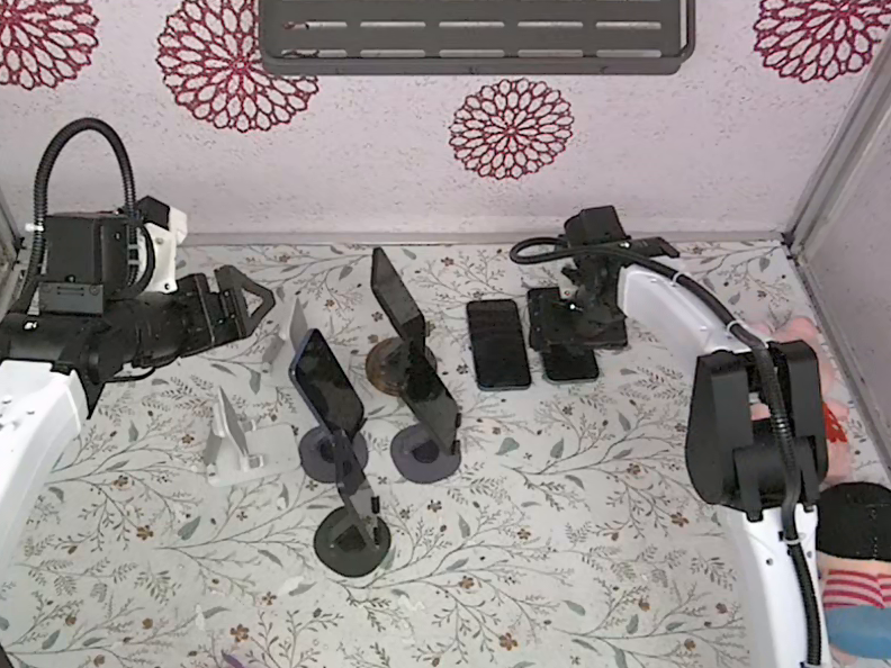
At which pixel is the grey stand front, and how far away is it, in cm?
(349, 542), 91.4 cm
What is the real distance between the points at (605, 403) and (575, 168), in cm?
35.4
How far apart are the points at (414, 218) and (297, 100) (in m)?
0.264
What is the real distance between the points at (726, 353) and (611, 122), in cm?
55.4
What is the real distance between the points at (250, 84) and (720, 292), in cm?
71.0
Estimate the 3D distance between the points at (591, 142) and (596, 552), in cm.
56.3
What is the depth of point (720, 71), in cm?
108.1
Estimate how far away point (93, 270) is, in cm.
63.3
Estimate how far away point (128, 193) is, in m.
0.733
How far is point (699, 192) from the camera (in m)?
1.237
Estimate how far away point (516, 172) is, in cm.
121.1
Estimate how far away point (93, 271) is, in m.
0.633
